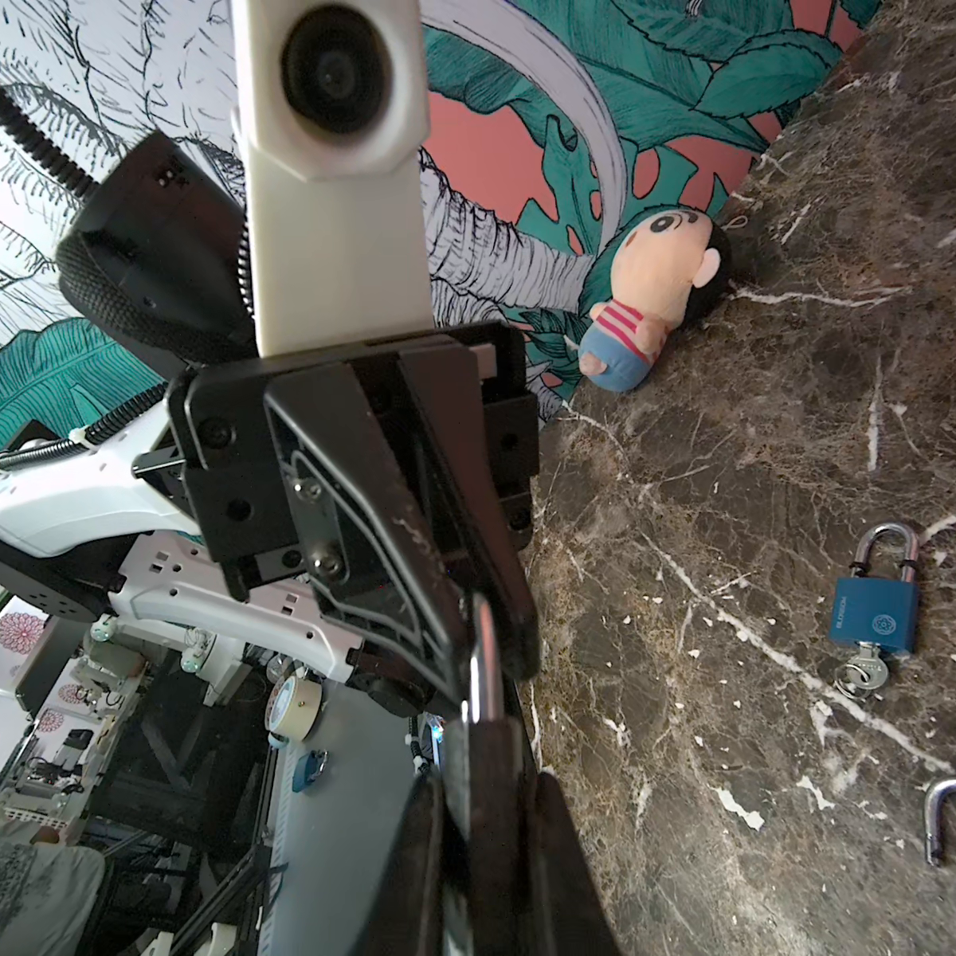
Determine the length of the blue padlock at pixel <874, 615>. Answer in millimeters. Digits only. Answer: 72
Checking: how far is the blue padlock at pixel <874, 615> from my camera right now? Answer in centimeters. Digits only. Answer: 28.7
